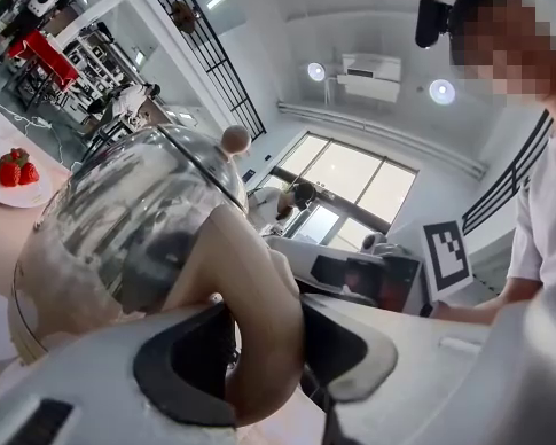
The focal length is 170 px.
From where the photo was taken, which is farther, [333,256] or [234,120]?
[234,120]

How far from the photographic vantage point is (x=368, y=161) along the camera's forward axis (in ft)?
13.129

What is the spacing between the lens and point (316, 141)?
4.731m

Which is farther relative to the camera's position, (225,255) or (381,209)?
(381,209)

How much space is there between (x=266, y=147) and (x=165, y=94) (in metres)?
3.454

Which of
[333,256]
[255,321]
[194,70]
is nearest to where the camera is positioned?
[255,321]

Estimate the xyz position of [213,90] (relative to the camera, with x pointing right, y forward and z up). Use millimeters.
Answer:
(-1437, 3187, 3045)

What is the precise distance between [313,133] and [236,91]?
8.236 ft

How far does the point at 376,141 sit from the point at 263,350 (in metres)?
5.032

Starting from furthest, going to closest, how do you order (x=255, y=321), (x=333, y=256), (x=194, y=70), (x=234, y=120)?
1. (x=234, y=120)
2. (x=194, y=70)
3. (x=333, y=256)
4. (x=255, y=321)

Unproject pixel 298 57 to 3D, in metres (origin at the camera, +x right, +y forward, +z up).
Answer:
(0.663, 3.689, 4.592)

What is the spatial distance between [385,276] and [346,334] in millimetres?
73

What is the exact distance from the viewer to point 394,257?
0.387ft

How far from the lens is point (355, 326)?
0.067m

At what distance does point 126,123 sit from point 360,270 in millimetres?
2746

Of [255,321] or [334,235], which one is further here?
[334,235]

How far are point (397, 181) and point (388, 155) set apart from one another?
2.378ft

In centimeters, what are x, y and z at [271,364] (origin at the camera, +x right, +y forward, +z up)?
(-0.3, 8.2, -7.9)

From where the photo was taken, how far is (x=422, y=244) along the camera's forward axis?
0.380 feet

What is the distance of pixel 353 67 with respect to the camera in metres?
2.747

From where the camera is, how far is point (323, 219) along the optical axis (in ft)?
12.864

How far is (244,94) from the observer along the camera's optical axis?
398.1cm

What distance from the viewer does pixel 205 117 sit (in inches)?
154.36
